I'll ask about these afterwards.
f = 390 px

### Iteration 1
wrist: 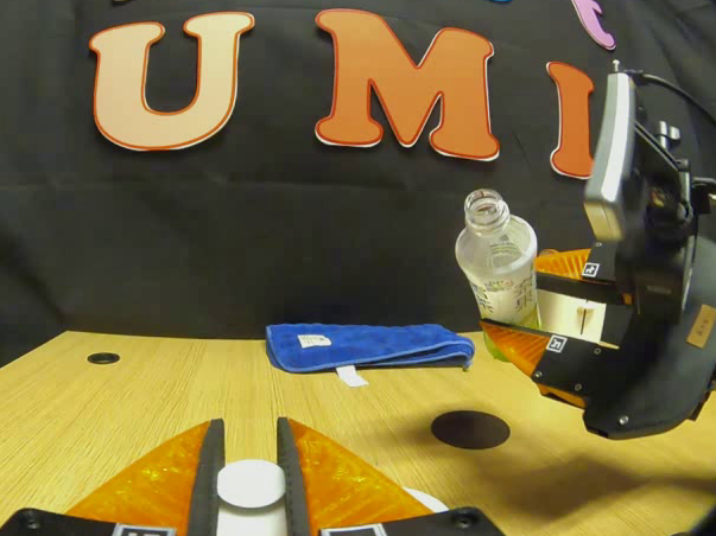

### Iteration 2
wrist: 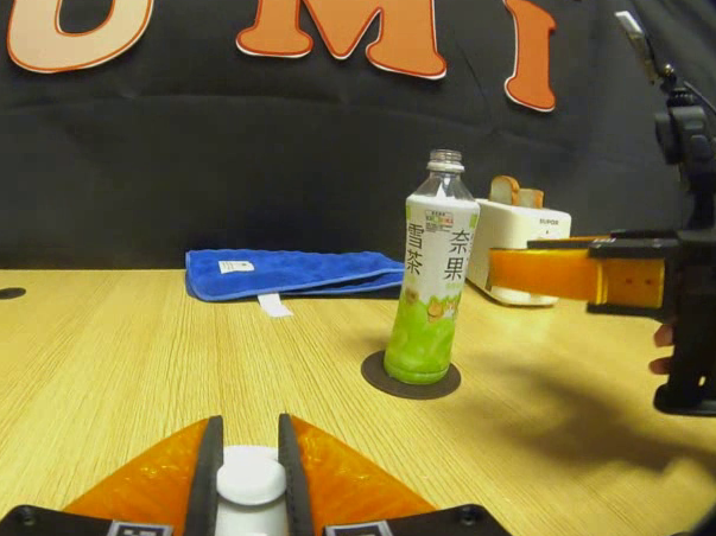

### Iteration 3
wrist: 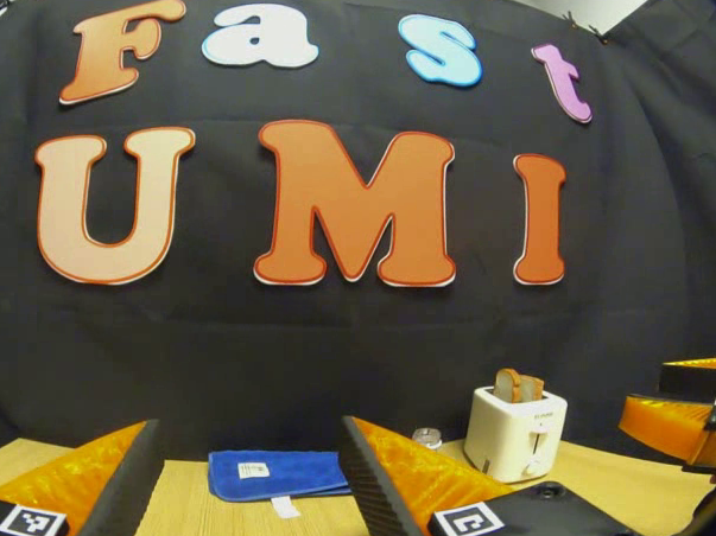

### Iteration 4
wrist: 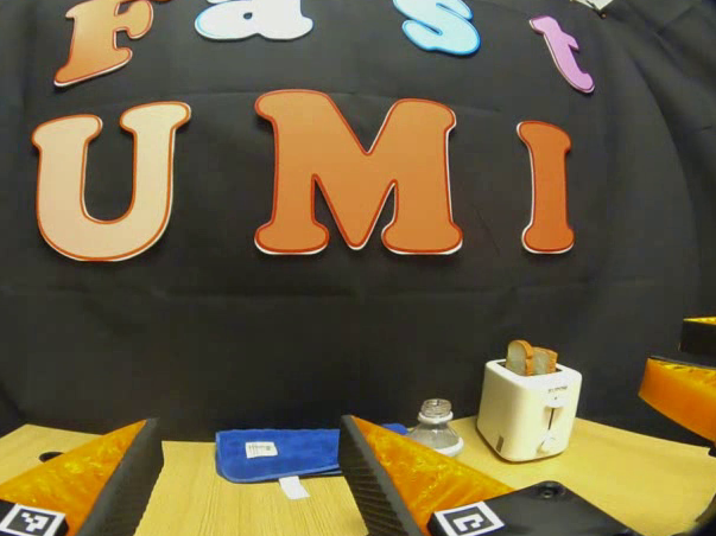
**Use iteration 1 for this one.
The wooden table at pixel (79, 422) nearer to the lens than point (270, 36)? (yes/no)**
Yes

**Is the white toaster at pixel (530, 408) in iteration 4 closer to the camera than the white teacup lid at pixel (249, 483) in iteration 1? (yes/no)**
No

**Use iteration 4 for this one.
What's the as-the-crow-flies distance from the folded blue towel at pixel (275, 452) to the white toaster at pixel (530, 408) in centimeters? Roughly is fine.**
41 centimetres

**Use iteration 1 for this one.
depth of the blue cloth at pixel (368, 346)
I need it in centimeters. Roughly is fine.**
64 centimetres

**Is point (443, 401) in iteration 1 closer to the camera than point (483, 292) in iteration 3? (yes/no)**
Yes

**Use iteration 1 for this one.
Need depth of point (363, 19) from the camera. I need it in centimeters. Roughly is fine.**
60 centimetres

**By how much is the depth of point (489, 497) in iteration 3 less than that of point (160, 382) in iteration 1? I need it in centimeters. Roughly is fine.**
38 centimetres

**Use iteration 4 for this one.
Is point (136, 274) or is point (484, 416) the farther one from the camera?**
Point (484, 416)

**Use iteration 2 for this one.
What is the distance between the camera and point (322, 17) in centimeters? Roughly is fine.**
50 centimetres

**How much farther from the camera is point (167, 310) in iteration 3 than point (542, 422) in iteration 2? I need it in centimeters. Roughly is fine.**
29 centimetres

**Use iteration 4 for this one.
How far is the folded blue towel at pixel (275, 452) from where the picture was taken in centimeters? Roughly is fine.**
55 centimetres

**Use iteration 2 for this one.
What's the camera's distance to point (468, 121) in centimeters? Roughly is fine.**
62 centimetres

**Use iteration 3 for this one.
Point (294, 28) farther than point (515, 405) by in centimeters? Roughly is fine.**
13 centimetres

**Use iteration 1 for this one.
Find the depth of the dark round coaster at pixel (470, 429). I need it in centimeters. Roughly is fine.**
42 centimetres

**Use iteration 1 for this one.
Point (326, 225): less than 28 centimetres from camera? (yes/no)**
No

